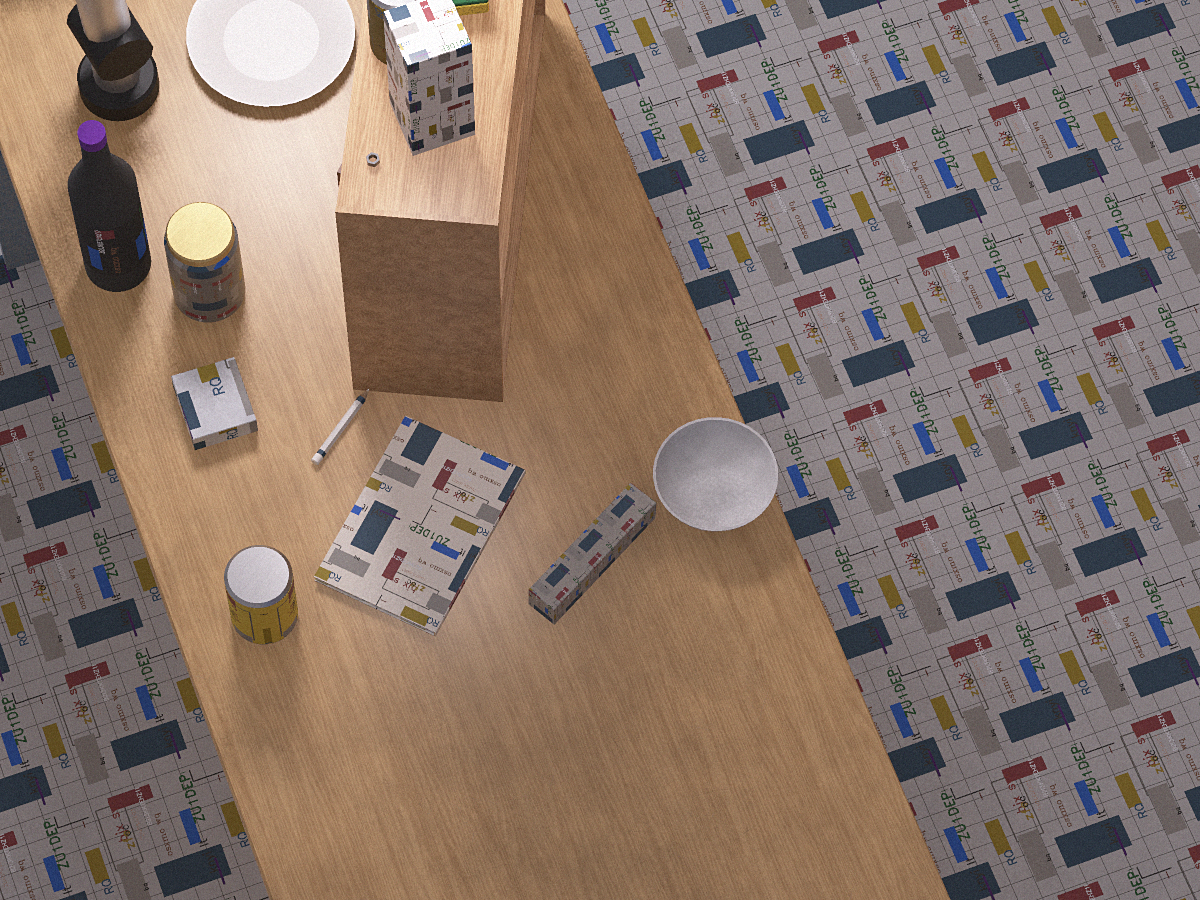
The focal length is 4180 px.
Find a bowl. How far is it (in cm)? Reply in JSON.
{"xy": [715, 474], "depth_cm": 466.4}
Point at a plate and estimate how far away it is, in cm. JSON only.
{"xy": [270, 47], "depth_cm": 489.3}
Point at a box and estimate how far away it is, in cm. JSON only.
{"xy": [429, 73], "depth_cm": 422.2}
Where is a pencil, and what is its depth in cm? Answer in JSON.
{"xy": [339, 428], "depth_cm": 467.8}
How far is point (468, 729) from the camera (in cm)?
453.6
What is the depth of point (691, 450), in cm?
466.3
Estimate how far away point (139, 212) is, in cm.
465.0
